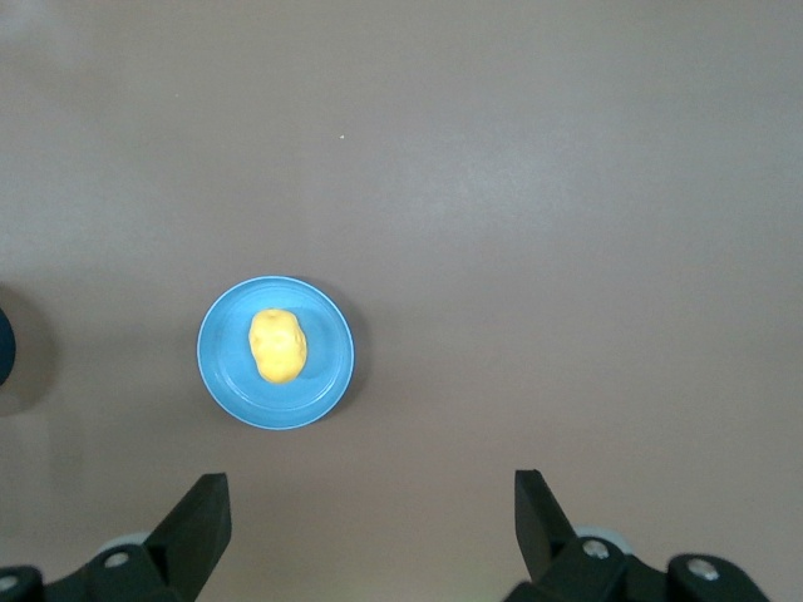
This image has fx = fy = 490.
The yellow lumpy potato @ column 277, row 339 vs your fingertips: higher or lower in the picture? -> higher
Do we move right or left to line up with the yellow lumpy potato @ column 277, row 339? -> left
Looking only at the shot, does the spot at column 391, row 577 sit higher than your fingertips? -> no
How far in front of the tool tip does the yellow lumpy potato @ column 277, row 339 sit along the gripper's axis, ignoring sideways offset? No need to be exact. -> 42 cm
